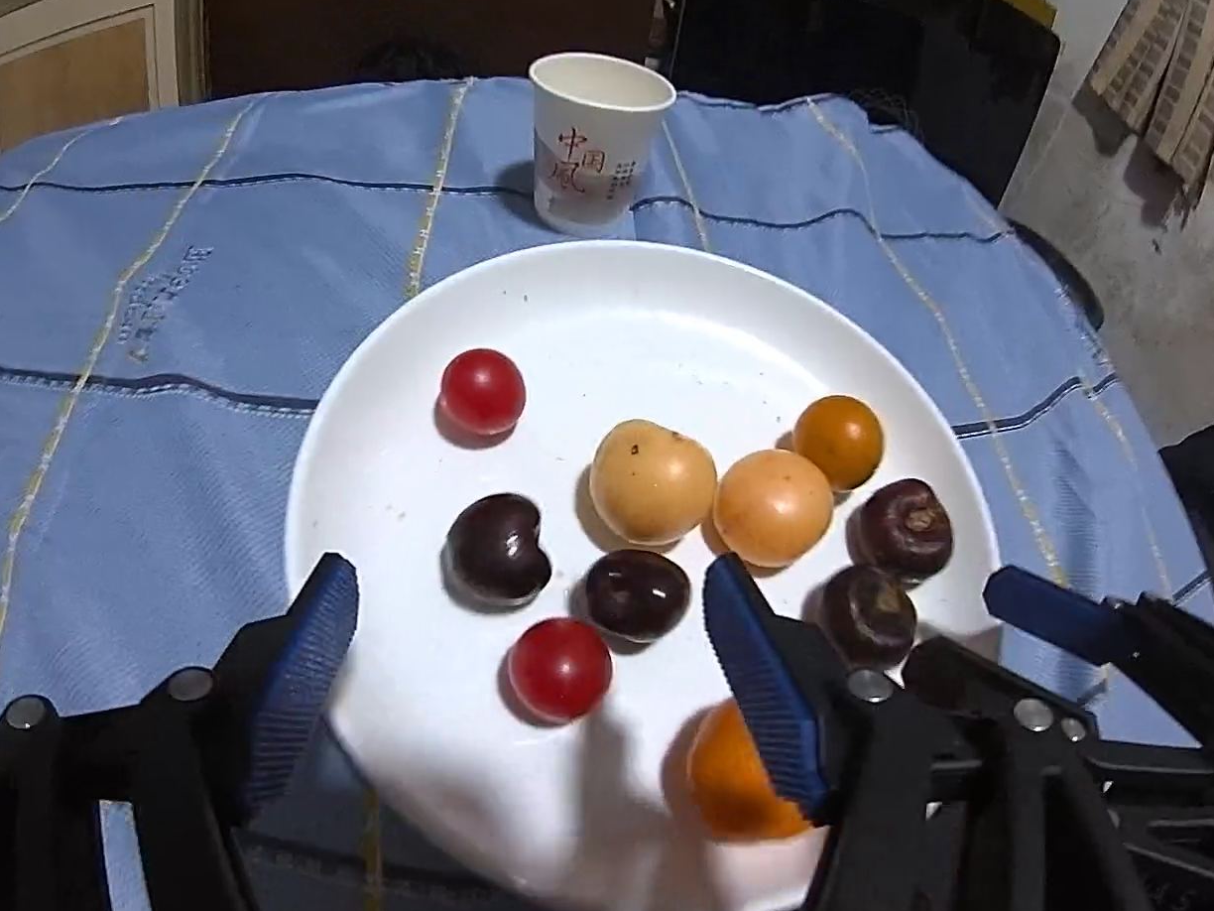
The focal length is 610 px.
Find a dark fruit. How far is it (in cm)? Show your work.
Pixel: (496, 561)
Opposite edges: (484, 498), (507, 607)
Size in pixels = sqrt((507 - 484)^2 + (607 - 498)^2) = 111 px
Real size ≈ 3.3 cm
Distance = focal length * real size / size in pixels = 610 * 3.3 / 111 = 18.1 cm
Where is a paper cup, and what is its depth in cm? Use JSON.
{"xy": [600, 108], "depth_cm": 24.9}
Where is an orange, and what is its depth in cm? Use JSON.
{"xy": [727, 780], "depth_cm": 12.9}
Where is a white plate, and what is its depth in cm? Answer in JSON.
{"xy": [716, 350], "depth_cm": 26.1}
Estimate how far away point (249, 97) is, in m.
0.388
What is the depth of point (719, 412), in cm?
24.7
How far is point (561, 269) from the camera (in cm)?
25.5
